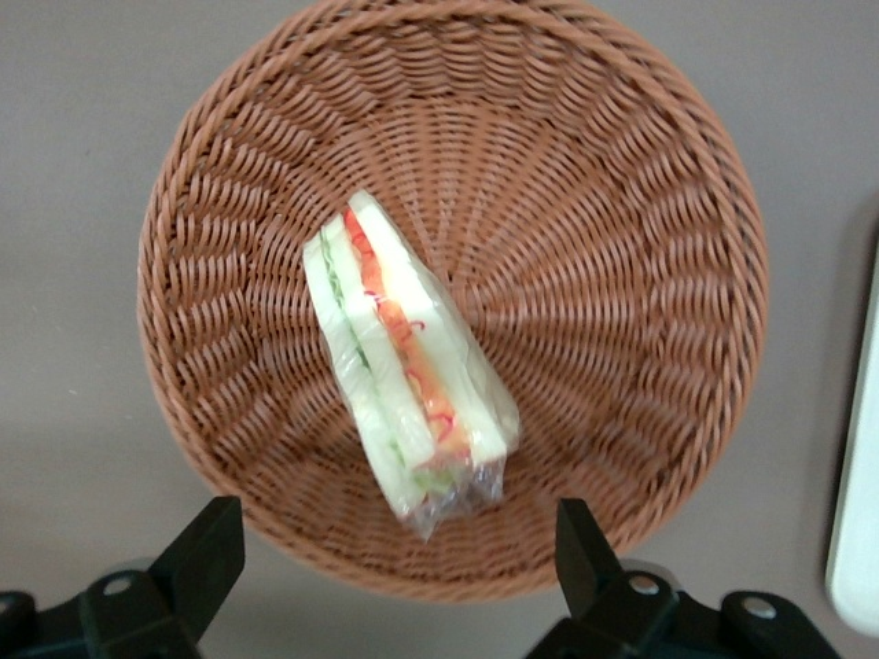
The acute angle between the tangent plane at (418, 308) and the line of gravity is 52°.
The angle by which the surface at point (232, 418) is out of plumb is 31°.
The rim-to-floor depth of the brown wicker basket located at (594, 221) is 0.045 meters.
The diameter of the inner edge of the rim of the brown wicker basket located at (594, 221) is 0.274 meters.
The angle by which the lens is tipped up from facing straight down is 10°.
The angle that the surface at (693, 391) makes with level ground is 60°.
